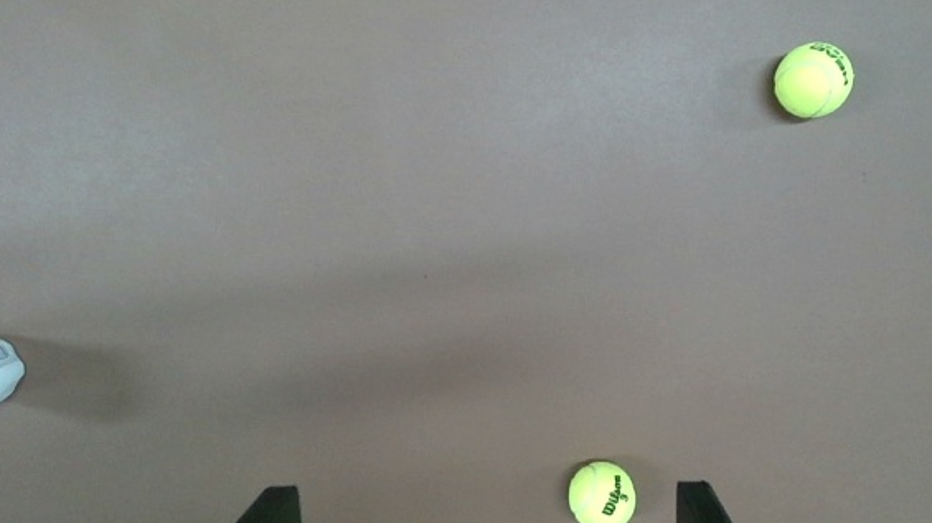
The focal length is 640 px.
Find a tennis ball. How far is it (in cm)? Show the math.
Location: (815, 75)
Opposite edges: (788, 54), (839, 106)
Apparent size = sqrt((839 - 788)^2 + (106 - 54)^2) = 73 px
Actual size: about 6.5 cm
Distance = focal length * actual size / apparent size = 640 * 6.5 / 73 = 57.0 cm
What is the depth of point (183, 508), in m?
0.706
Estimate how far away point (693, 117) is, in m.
0.628
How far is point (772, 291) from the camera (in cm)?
65.5
